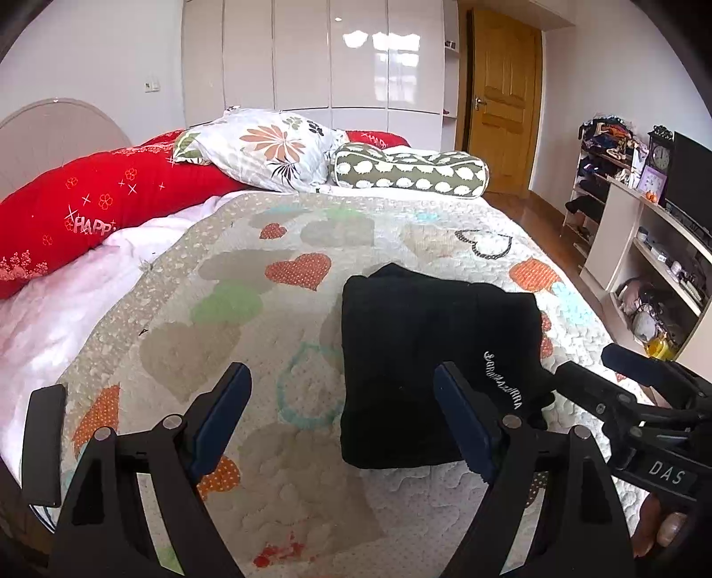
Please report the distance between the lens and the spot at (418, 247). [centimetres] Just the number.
42.5

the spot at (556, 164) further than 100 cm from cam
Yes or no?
Yes

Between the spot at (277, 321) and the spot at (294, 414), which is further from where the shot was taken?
spot at (277, 321)

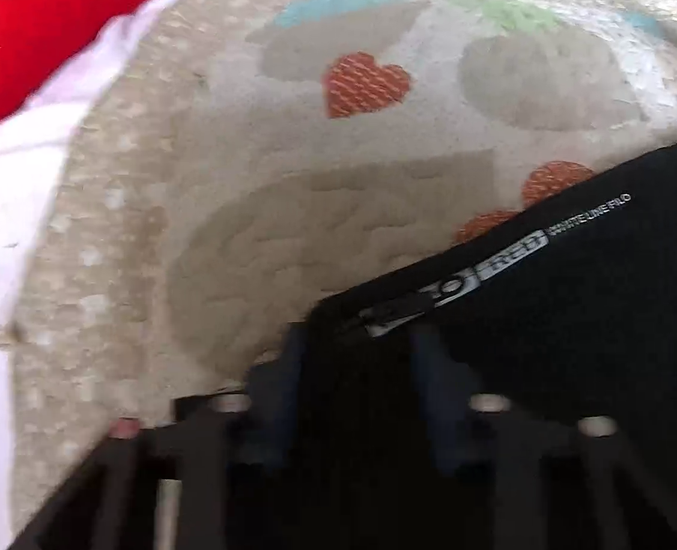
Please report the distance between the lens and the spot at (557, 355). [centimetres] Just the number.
10.7

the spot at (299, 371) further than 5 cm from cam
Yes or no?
Yes

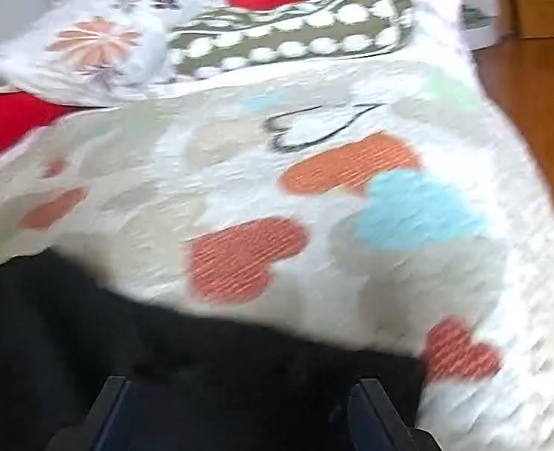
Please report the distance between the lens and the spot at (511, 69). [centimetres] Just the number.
198.0

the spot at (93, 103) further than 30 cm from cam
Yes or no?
Yes

